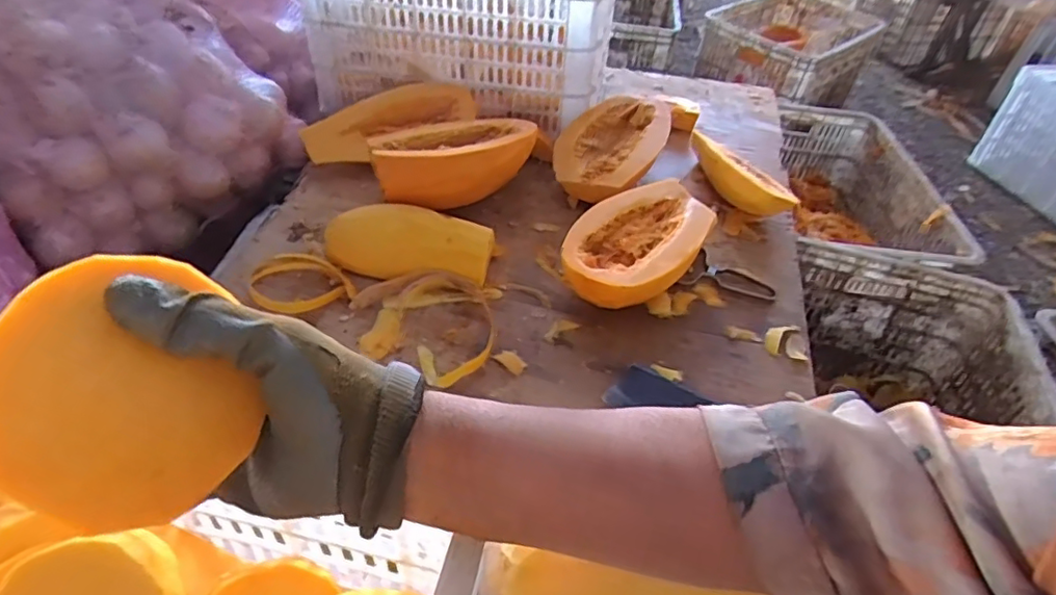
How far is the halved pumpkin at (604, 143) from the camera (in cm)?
101.4
